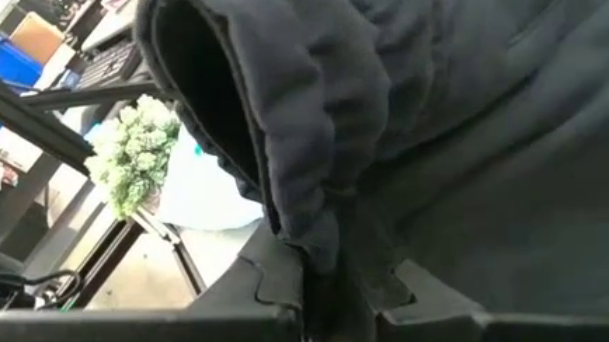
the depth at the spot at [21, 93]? approximately 50.6 centimetres
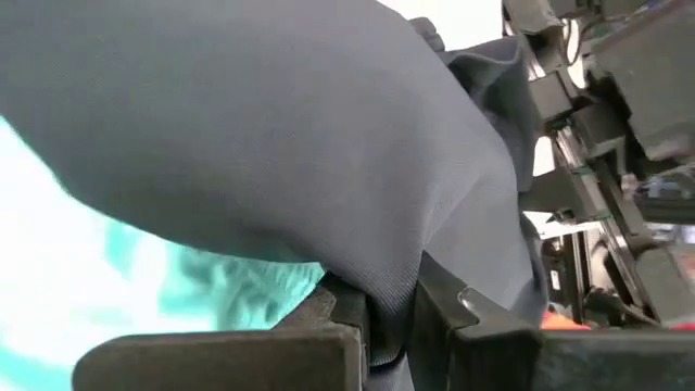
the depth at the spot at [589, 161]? approximately 18.0 centimetres
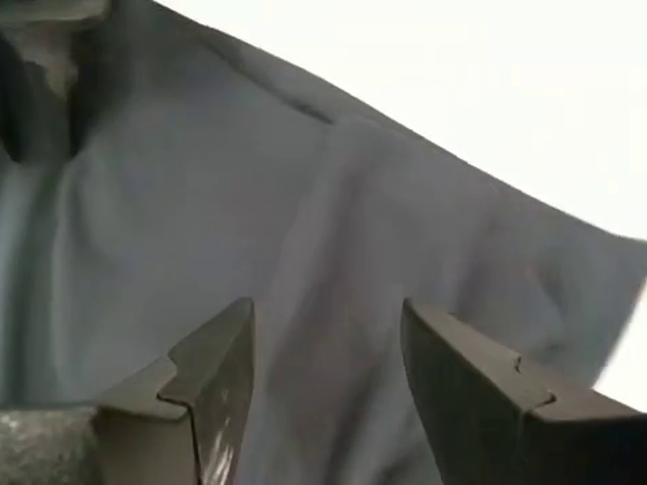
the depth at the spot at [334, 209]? approximately 17.0 centimetres
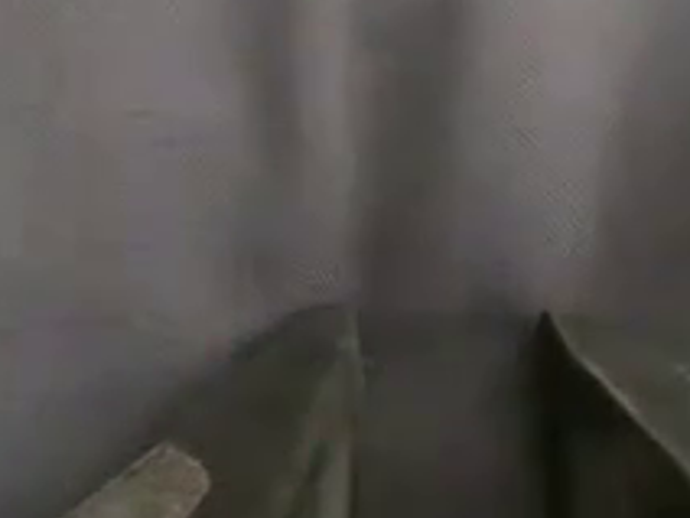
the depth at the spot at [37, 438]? approximately 10.5 centimetres
